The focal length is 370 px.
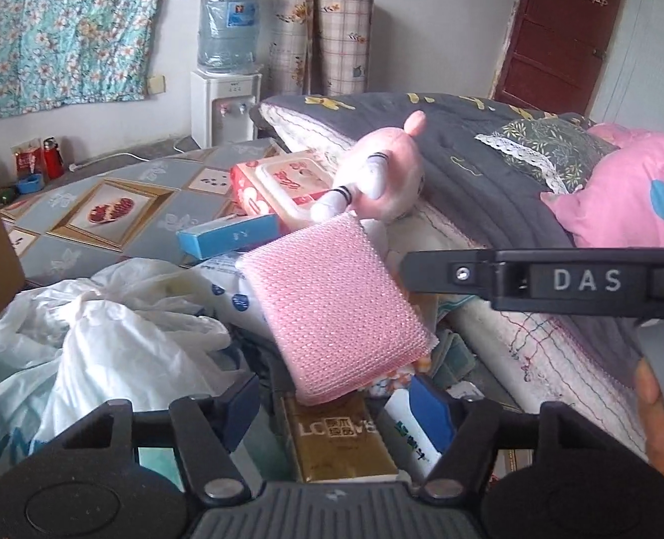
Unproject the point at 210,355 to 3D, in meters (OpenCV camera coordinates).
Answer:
(-0.060, 0.042, 0.174)

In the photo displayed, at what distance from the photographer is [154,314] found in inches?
7.08

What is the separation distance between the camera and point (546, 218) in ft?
1.450

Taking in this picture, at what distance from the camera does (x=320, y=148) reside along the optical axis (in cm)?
44.4

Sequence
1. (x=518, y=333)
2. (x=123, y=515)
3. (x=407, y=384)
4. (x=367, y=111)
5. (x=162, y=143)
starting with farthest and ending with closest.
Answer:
1. (x=162, y=143)
2. (x=367, y=111)
3. (x=518, y=333)
4. (x=407, y=384)
5. (x=123, y=515)

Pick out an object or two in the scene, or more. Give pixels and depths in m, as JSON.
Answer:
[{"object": "doll", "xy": [382, 172], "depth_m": 0.276}, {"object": "sponge", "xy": [332, 302], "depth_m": 0.219}, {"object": "gold box", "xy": [342, 442], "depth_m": 0.187}, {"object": "blue box", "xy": [231, 237], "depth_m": 0.281}, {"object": "red-white pack", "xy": [276, 182], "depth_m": 0.377}]

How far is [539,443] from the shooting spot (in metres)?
0.071

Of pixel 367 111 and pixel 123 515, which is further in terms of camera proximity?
pixel 367 111

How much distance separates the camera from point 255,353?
236 mm

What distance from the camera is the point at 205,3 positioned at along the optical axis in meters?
1.198

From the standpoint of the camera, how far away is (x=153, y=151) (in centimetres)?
158.9

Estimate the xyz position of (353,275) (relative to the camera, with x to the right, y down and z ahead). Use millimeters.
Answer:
(13, 4, 225)

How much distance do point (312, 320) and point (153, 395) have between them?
105 mm

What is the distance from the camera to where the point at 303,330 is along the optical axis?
213 mm

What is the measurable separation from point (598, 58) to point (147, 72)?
272.9 cm

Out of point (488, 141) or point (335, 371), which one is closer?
point (335, 371)

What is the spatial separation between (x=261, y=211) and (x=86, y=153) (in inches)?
64.24

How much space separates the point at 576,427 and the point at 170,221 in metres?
0.412
